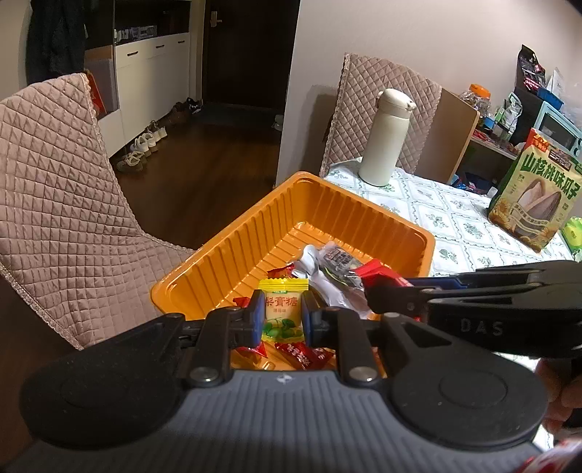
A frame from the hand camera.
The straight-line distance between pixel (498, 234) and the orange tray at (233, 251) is 54.8cm.
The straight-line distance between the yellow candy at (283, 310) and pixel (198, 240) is 125.6cm.
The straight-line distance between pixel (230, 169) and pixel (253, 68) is 139.9cm.
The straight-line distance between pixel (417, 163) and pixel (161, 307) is 118.2cm.
